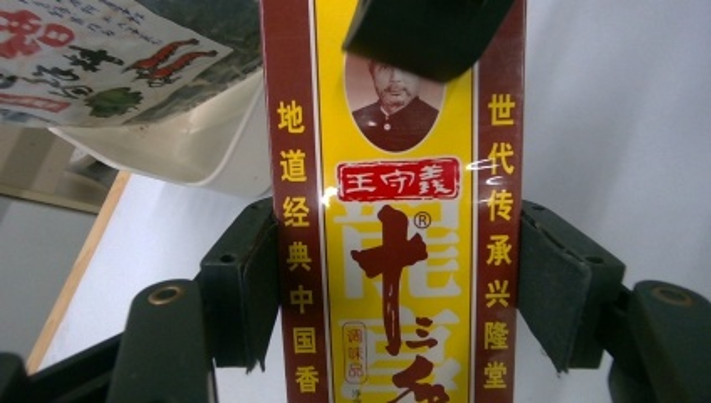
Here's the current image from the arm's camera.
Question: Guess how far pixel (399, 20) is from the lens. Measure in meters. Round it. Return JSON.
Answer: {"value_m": 0.06}

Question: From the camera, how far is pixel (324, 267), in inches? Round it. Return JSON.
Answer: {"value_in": 3}

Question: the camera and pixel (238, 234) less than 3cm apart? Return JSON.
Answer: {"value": false}

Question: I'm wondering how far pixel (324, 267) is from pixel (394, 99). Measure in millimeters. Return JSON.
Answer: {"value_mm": 39}

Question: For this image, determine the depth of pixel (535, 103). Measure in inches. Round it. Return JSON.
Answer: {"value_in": 7}

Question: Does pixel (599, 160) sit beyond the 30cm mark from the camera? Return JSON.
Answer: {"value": false}

